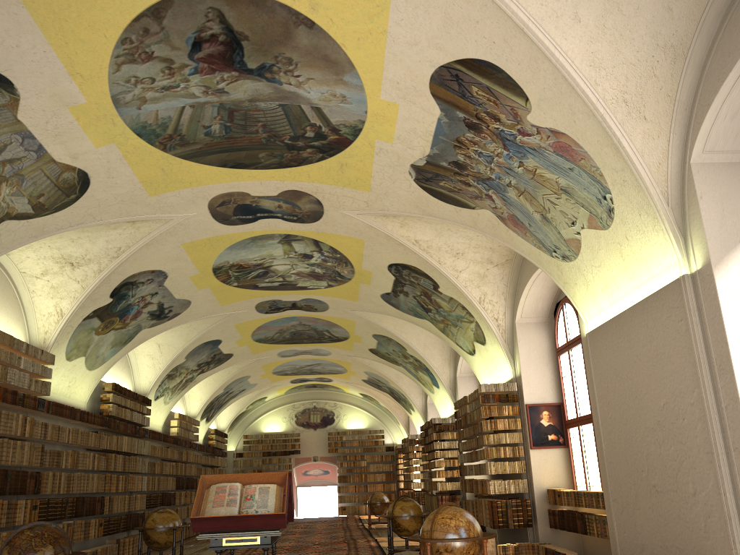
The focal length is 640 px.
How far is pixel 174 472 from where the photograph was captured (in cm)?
2476

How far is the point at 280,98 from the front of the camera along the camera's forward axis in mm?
9843

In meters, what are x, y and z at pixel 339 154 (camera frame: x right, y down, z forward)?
(-0.54, -2.40, 11.32)

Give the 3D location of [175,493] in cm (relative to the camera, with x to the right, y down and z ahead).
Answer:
(-752, 784, 2475)

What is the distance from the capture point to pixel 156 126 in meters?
10.2

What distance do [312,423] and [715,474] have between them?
111 ft

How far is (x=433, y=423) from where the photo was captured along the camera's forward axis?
880 inches

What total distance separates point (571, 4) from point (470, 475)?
1201cm

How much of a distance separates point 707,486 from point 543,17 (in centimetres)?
559

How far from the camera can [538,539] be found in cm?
1386

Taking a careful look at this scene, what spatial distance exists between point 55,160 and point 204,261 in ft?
20.2

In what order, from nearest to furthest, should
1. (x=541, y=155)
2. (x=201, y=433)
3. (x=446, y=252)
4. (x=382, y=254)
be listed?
1. (x=541, y=155)
2. (x=446, y=252)
3. (x=382, y=254)
4. (x=201, y=433)

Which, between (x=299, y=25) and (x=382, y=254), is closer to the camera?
(x=299, y=25)

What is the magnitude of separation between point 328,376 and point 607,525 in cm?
2486

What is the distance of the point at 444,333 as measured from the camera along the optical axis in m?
18.6

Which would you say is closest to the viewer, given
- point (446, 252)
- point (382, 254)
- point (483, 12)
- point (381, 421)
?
point (483, 12)

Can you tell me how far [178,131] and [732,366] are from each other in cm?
862

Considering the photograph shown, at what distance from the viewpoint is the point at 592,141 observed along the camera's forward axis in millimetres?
7992

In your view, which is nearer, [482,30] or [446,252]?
[482,30]

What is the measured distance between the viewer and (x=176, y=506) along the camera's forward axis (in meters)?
27.5

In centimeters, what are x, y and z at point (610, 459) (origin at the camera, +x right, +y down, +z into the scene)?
(370, 261, 987)

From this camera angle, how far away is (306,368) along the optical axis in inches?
1284

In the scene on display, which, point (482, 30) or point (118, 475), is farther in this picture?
point (118, 475)
